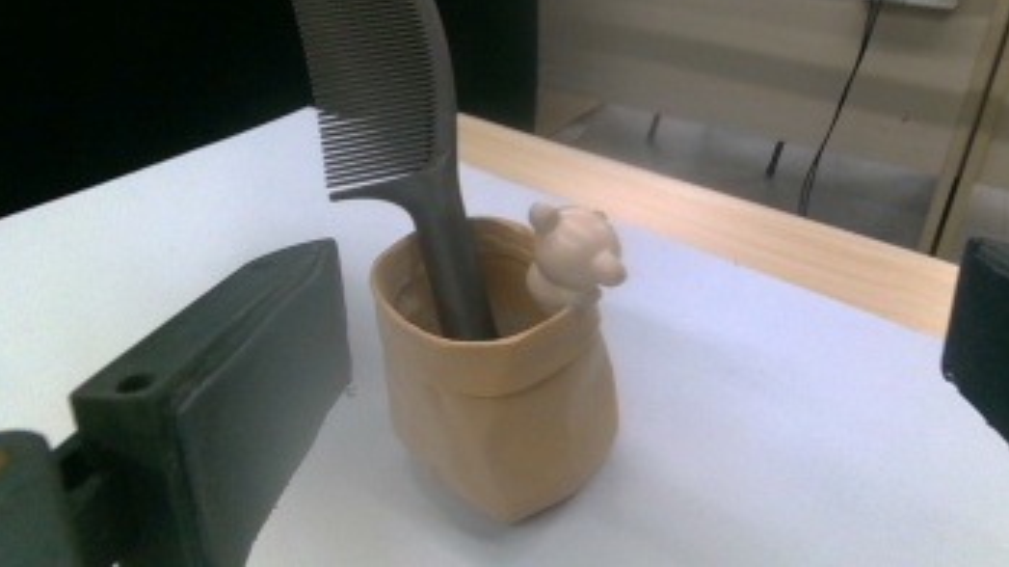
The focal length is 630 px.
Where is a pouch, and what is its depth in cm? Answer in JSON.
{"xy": [501, 418], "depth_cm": 18.9}
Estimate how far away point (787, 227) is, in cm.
40.8
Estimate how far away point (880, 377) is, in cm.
26.7
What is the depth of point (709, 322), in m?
0.300
